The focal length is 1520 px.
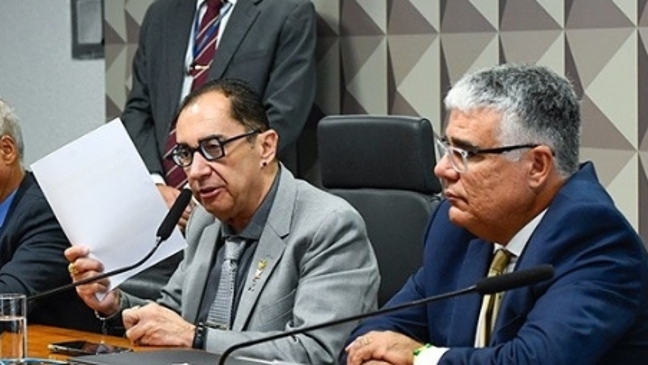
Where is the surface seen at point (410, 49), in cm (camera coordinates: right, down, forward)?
(25, -39, 445)

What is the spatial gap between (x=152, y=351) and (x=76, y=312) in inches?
36.7

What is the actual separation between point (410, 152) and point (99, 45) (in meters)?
2.34

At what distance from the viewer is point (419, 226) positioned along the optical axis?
357 centimetres

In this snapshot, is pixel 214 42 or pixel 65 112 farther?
pixel 65 112

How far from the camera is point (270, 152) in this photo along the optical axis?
10.0 ft

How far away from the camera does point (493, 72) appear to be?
8.49ft

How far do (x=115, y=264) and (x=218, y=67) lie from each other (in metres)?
1.52

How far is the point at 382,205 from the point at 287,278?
69 centimetres

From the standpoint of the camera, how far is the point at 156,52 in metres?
4.71

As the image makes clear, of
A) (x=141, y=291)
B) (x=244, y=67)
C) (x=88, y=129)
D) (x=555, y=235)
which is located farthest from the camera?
(x=88, y=129)

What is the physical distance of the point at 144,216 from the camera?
9.99ft

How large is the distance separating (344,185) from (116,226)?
0.79 m

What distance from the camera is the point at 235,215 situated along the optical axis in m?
3.04

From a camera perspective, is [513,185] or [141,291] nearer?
[513,185]

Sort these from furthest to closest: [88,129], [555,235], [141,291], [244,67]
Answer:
[88,129]
[244,67]
[141,291]
[555,235]

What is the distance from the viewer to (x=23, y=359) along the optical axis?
2714 millimetres

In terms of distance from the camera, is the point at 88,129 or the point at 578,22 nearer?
the point at 578,22

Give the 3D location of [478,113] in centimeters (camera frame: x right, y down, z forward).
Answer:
(26, -12, 257)

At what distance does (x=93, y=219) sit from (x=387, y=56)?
5.59 feet

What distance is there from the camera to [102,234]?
3.02m

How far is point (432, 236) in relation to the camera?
280 centimetres

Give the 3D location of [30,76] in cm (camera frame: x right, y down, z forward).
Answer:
(-116, -42, 594)
